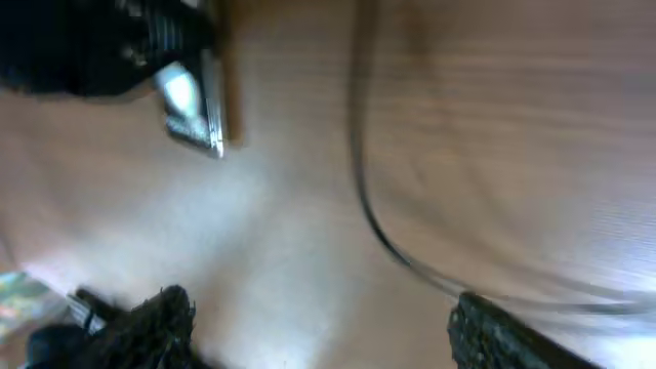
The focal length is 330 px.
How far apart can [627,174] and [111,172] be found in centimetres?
43.9

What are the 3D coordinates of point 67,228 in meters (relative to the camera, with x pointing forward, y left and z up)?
(0.520, 0.407, -0.071)

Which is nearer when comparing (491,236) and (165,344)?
(165,344)

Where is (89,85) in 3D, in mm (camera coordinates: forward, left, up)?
(156, 111, 46)

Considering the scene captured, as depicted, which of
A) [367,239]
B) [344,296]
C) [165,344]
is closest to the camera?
[165,344]

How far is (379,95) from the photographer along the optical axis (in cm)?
18.3

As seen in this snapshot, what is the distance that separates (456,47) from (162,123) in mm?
248

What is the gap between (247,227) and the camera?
0.915 ft

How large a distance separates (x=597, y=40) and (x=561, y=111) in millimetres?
29

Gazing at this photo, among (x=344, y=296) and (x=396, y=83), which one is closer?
(x=396, y=83)

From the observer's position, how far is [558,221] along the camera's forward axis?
6.19 inches

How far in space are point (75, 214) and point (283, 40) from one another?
1.497ft

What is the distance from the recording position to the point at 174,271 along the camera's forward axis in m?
0.372

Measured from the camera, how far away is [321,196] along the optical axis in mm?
227

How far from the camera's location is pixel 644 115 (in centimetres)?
12.9

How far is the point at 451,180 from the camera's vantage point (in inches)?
6.99

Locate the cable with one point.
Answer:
(374, 226)

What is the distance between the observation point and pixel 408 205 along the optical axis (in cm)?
19.5
